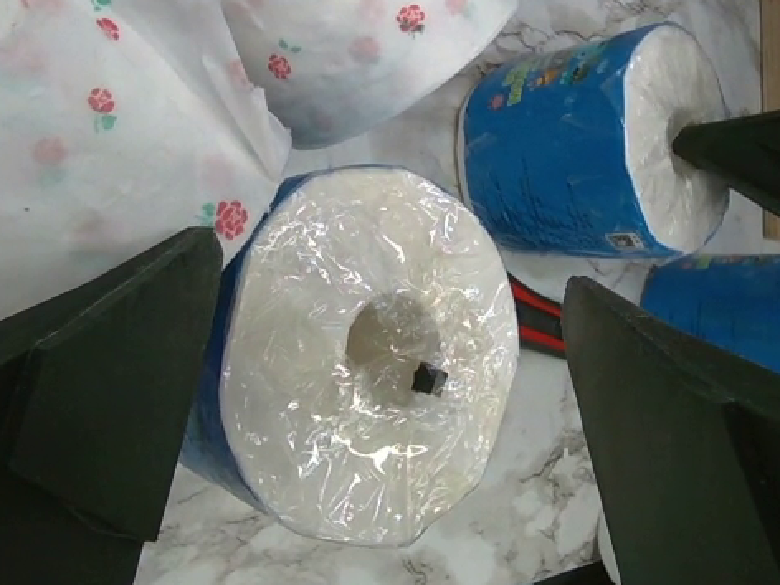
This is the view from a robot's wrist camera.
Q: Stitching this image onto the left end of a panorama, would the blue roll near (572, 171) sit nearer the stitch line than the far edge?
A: yes
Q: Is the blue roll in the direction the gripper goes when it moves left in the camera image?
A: no
